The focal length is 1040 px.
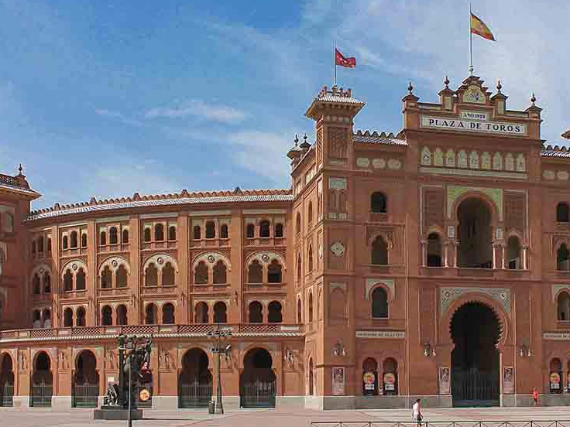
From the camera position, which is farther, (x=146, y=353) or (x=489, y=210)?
(x=489, y=210)

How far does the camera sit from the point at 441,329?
71457 millimetres

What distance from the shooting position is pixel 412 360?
70516 millimetres

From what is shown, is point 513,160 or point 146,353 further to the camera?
point 513,160

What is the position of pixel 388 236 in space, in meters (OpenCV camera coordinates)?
(7.13, 1.58, 71.58)

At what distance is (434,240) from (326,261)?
9084 mm

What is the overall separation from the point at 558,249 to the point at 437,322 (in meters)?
11.6

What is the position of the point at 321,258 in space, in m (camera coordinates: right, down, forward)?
(2.49, 3.06, 70.41)

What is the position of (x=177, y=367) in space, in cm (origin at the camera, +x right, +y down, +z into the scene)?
(-780, 1125, 7649)

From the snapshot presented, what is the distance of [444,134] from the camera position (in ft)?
238

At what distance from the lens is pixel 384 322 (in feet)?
232

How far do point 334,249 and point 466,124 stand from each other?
43.7 ft

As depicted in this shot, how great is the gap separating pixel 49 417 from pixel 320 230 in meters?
21.4

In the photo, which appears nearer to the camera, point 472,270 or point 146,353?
point 146,353

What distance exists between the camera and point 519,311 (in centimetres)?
7284

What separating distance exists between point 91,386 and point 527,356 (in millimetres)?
31999

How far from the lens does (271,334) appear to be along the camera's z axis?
250 ft

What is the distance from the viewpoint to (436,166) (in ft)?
239

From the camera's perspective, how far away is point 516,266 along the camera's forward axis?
246ft

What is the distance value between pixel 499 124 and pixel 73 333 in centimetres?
3576

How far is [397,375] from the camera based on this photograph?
70.3 metres
